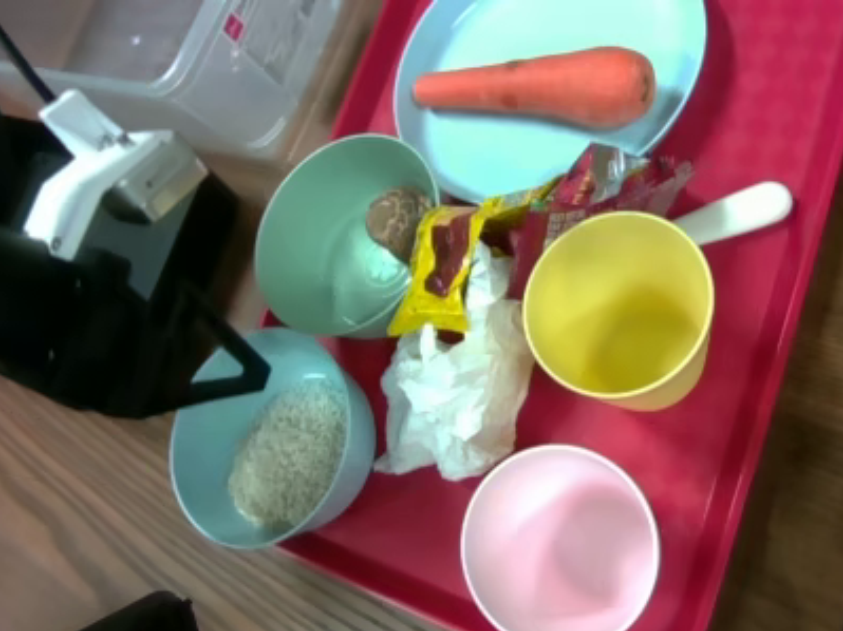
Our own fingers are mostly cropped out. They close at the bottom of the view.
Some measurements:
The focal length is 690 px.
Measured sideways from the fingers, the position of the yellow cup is 4.9 cm to the right.
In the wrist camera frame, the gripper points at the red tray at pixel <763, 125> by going up.
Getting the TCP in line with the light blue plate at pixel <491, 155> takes 1.4 cm to the left and 2.3 cm up.
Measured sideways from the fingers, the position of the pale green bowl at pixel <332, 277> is 11.3 cm to the left.
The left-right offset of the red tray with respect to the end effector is 12.9 cm to the right.
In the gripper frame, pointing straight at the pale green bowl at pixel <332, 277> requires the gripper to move down.
